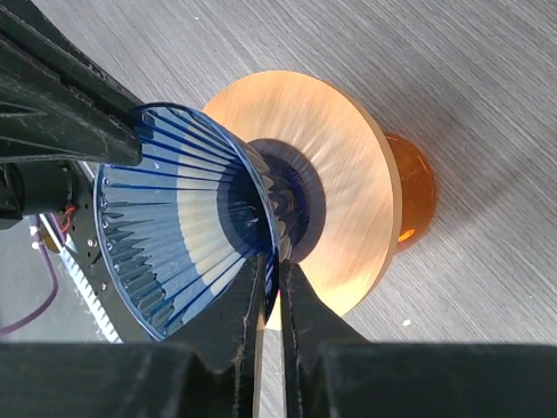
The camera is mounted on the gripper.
- What's the as-the-crow-flies distance from the point at <483, 251> to the point at <17, 179>?
A. 23.2 centimeters
B. 86.4 centimeters
C. 44.7 centimeters
D. 12.0 centimeters
- C
- How far off is the point at <417, 163> from whoever took this picture?
A. 29.0 centimeters
B. 16.9 centimeters
- A
- Which is further into the scene, the point at <483, 251> or the point at <56, 105>?
A. the point at <483, 251>
B. the point at <56, 105>
- A
- Tell me the distance from the camera to the point at <539, 21>.
A. 11.2 centimeters
B. 25.9 centimeters
C. 17.0 centimeters
D. 7.4 centimeters
- B
- The point at <17, 179>: how much farther than the point at <498, 8>?
A. 36.6 centimeters
B. 19.5 centimeters
- B
- i need the depth for the point at <173, 30>
A. 21.5 centimeters
B. 5.6 centimeters
C. 11.0 centimeters
D. 42.0 centimeters
- D
- Between the point at <417, 163> and the point at <56, 105>, how far is it?
A. 21.9 centimeters
B. 10.7 centimeters
C. 5.2 centimeters
- A
